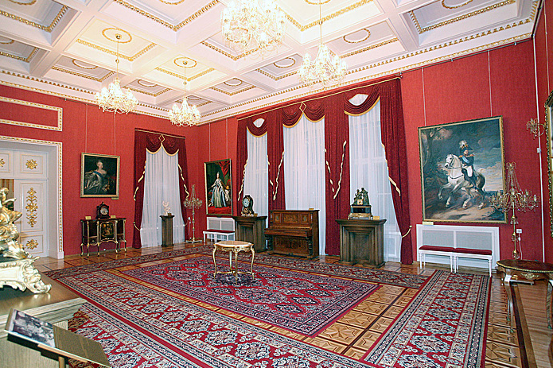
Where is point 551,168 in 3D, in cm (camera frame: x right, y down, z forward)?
(417, -24, 470)

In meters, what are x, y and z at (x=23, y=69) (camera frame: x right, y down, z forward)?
(-6.70, -3.03, 7.89)

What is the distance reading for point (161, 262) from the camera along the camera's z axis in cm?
768

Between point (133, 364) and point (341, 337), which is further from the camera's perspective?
point (341, 337)

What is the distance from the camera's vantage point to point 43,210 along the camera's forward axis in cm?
868

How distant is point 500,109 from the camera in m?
6.34

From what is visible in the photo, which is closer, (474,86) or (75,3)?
(75,3)

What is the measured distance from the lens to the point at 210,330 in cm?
364

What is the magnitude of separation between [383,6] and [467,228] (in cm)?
477

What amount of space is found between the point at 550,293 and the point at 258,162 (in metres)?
8.03

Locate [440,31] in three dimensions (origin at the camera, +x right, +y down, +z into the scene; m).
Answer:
(3.65, -3.40, 6.91)

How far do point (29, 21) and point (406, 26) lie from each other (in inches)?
307

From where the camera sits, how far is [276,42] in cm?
487

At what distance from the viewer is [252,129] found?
1034 cm

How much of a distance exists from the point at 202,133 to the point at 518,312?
36.4 feet

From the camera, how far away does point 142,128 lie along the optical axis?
35.2 ft

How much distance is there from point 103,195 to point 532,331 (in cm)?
1052

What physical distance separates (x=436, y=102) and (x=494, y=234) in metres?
3.13

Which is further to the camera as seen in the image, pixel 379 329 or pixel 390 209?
pixel 390 209

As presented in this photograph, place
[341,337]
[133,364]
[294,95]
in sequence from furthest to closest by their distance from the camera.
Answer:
[294,95], [341,337], [133,364]

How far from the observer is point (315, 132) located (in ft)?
29.7

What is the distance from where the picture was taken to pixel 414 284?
17.9 ft

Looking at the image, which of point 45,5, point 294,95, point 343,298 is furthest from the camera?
point 294,95
